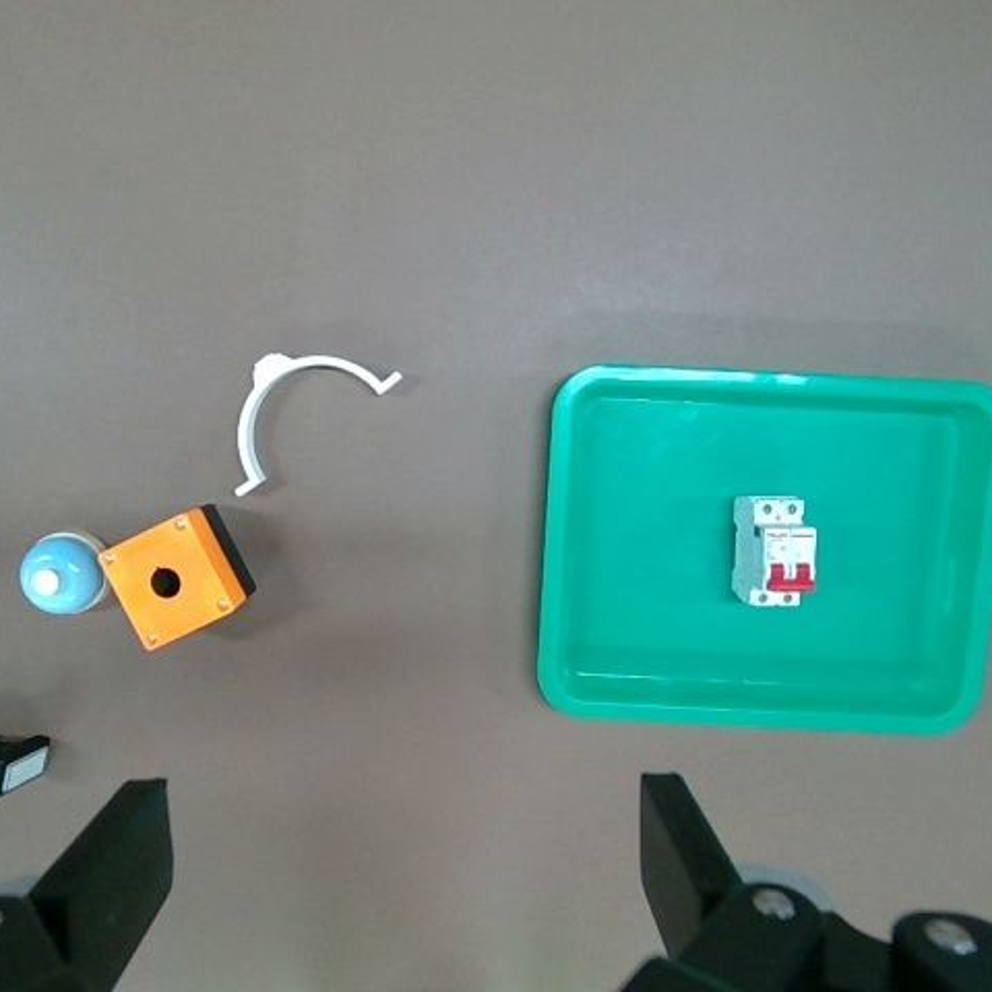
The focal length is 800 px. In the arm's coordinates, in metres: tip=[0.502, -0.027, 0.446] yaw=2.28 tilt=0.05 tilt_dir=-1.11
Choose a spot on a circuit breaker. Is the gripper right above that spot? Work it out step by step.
Circuit breaker: at (773, 550)
Going straight down, the gripper lands at: (463, 515)
Offset right in the image ≈ 0.211 m
Offset up in the image ≈ -0.018 m
Image right, in the arm's axes = (cos(yaw), sin(yaw)) = (cos(2.28), sin(2.28)) = (-0.651, 0.759)
Image up, in the arm's axes = (-sin(yaw), cos(yaw)) = (-0.759, -0.651)
Move = offset right × image right + offset up × image up = 0.211 × (-0.651, 0.759) + (-0.018) × (-0.759, -0.651) = (-0.124, 0.172) m
New position = tip + move = (0.502, -0.027) + (-0.124, 0.172) = (0.378, 0.145) m
Distance to move = √((-0.124)² + 0.172²) = 0.212 m
Lined up (within 0.02 m)? 0.212 ≥ 0.02, so no
